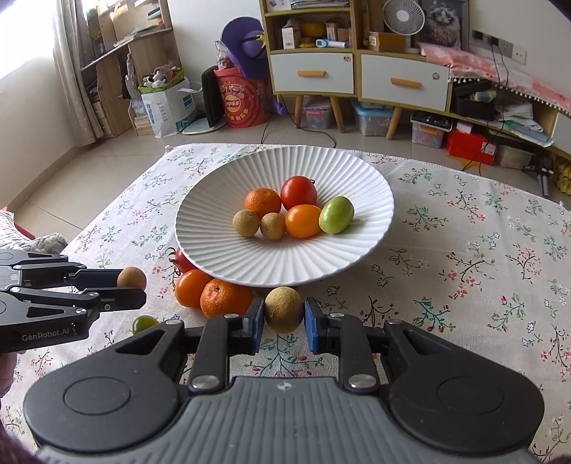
Camera-to-spot at x=348, y=103 range, in millimetres? Leave out the unit.
Answer: 1079
Estimate the camera's range to the spot at x=120, y=336. Report lengths in millimetres. Leave out the unit.
Answer: 209
Of the spot at x=424, y=51 and the spot at x=102, y=359, which lies nearer to the camera?
Answer: spot at x=102, y=359
